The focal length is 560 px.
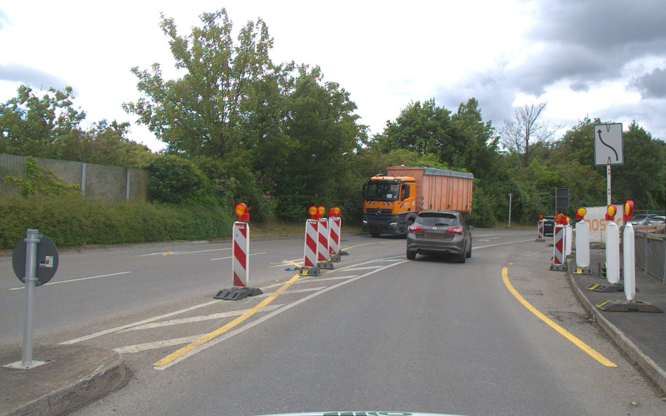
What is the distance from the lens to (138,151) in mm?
22880

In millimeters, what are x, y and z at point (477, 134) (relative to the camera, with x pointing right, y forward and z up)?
(12268, 49385, 5903)

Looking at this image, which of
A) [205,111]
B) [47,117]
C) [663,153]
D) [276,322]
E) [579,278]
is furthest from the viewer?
[663,153]

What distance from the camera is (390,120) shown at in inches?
2054

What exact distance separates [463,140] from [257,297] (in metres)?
44.6

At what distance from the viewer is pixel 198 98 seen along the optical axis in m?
29.3

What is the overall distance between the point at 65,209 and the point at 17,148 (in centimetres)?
280

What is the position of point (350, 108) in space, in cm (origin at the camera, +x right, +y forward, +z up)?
(84, 3887, 638)

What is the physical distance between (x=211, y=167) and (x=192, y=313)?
18.0 metres

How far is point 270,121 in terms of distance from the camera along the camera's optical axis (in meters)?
28.9

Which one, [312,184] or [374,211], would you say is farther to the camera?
[312,184]

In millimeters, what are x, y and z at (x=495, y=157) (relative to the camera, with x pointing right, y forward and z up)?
(16154, 57422, 4626)

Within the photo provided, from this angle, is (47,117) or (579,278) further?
(47,117)

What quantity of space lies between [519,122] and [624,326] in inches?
2281

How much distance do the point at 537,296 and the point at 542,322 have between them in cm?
258

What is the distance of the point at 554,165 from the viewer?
56564 millimetres

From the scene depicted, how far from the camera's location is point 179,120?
84.0 ft

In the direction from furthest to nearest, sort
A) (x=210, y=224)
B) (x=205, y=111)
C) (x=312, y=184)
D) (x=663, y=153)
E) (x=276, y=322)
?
1. (x=663, y=153)
2. (x=312, y=184)
3. (x=205, y=111)
4. (x=210, y=224)
5. (x=276, y=322)

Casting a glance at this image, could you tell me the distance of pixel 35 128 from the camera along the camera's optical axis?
1748 centimetres

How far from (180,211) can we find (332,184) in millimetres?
15063

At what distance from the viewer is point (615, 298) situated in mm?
8236

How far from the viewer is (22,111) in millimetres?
17053
